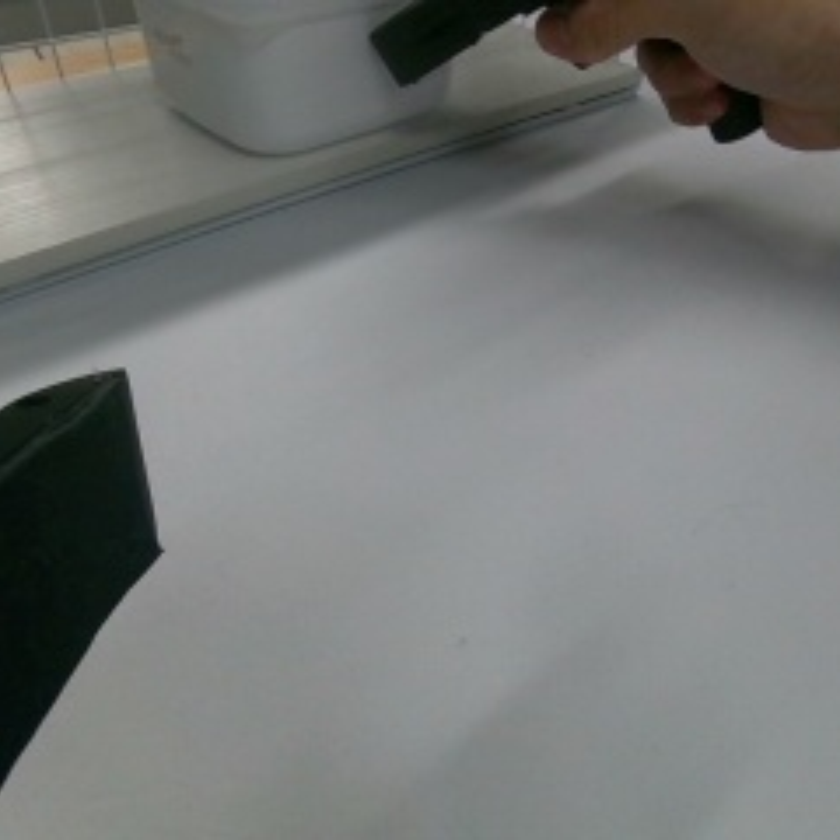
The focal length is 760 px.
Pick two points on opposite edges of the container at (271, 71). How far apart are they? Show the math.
True span ≈ 13.0 cm
Edge pixels: (155, 77), (446, 77)
Span in the image = 446 - 155 = 291 px
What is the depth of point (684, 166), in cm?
36.9
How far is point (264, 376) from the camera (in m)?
0.240
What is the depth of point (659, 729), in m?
0.162
